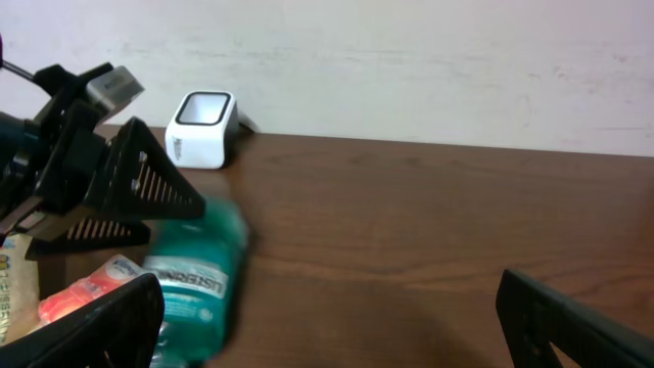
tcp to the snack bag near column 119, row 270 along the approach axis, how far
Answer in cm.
15.1 cm
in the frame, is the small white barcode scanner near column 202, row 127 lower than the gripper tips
no
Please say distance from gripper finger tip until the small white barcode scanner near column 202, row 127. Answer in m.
0.435 m
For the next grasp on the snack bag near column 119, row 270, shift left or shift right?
left
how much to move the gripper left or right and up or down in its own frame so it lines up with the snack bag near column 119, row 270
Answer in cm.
left by 17.6 cm / down by 11.4 cm
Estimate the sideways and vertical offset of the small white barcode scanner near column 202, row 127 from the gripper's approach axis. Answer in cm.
left by 17.7 cm / down by 5.4 cm
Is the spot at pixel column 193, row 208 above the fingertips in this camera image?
yes
